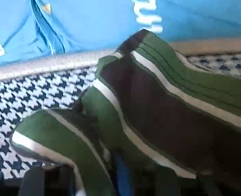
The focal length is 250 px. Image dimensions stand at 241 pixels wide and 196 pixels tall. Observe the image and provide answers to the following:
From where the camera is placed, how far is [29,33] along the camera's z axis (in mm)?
386

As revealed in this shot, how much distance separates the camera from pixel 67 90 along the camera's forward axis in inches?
13.30

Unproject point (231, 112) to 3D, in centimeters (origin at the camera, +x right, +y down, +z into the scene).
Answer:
(6.3, 0.8, 13.3)

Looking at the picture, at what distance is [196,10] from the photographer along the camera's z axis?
0.36 meters

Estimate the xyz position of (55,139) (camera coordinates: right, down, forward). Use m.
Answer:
(-0.033, 0.021, 0.123)

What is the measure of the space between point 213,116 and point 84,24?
0.942ft

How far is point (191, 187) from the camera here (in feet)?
0.29

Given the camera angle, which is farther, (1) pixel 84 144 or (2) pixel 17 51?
(2) pixel 17 51

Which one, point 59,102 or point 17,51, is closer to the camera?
point 59,102

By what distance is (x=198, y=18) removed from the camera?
36.6cm

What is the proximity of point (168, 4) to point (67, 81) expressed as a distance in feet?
0.63

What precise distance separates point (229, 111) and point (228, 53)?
25.1 centimetres

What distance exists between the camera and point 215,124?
140 millimetres

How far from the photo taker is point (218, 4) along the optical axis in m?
0.35

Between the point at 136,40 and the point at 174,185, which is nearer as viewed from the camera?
the point at 174,185

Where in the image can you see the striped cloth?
(195, 107)

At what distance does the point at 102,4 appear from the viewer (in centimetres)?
36.4

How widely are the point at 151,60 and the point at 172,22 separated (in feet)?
0.73
